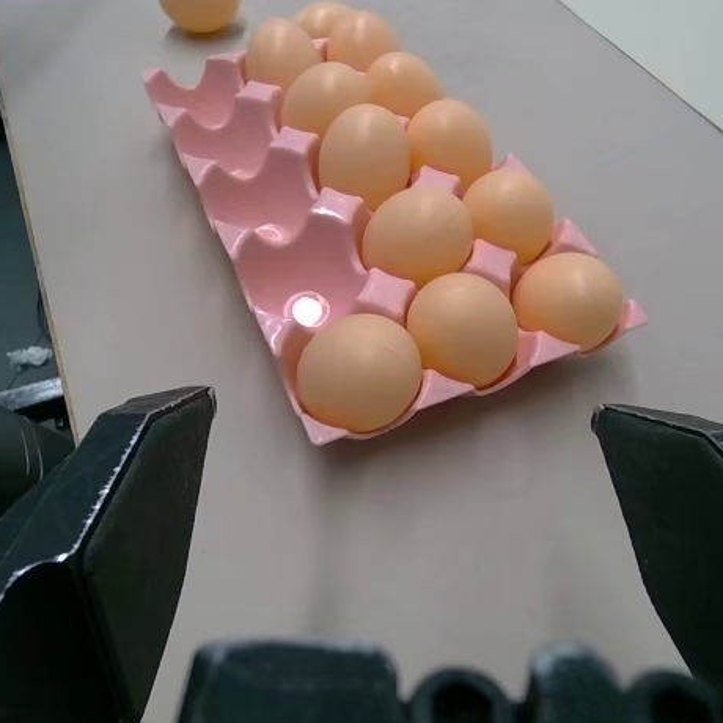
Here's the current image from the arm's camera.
The egg near (359,368) width? Answer in cm. Tell me briefly. Approximately 4.0 centimeters.
